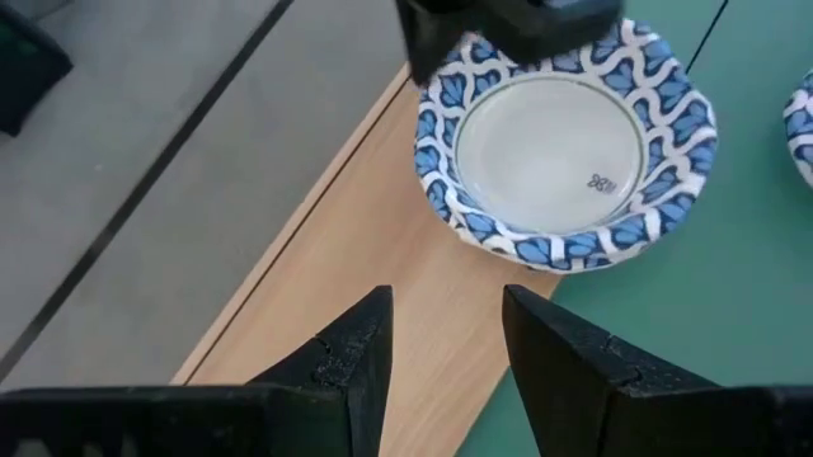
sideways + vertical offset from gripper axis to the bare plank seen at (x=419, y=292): 4 mm to the left; 93 mm down
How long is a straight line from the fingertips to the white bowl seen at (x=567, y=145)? 234 mm
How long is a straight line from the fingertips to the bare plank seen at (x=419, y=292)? 203 mm
